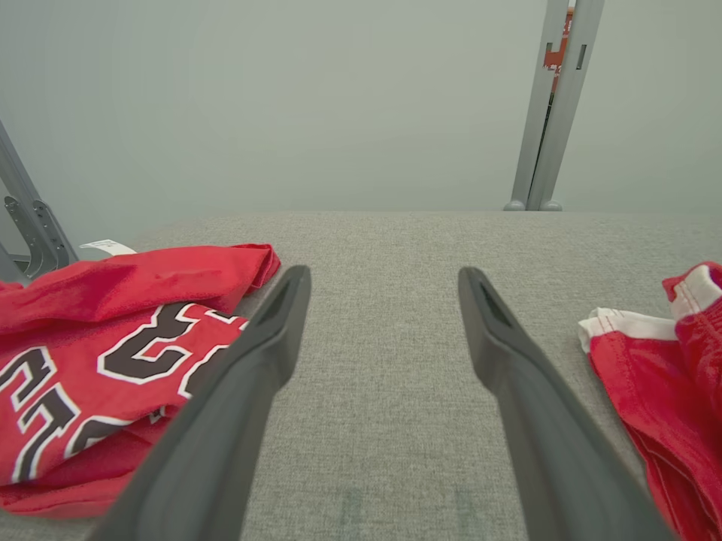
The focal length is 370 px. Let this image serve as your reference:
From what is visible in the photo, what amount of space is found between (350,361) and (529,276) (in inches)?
6.06

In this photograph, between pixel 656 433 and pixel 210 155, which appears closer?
pixel 656 433

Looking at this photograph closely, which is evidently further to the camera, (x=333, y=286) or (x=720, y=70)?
(x=720, y=70)

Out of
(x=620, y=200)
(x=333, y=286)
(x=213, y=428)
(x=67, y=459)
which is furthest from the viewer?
(x=620, y=200)

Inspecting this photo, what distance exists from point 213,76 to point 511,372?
26.63 inches

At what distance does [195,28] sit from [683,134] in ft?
2.622

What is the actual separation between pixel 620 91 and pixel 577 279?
46.2 cm

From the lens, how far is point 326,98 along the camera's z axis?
1.952 ft

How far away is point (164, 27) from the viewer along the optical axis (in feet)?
1.824

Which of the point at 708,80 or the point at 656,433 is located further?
the point at 708,80

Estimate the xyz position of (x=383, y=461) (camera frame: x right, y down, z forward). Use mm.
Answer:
(11, 91, 176)

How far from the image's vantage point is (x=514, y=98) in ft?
1.854

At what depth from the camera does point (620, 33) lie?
497mm

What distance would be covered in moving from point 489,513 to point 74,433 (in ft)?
0.576

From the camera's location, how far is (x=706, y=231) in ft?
1.071

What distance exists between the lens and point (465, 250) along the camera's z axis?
0.313m

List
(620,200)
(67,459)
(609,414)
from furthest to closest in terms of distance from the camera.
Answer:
(620,200) → (609,414) → (67,459)

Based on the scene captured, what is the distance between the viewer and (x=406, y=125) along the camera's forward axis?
60.6cm

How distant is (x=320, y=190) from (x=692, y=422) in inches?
24.39

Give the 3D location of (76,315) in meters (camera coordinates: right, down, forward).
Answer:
(-0.144, 0.023, 0.188)

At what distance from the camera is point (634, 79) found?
20.77 inches

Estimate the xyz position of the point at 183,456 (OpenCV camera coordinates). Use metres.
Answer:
(-0.027, 0.029, 0.058)

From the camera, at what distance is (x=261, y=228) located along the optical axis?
377mm
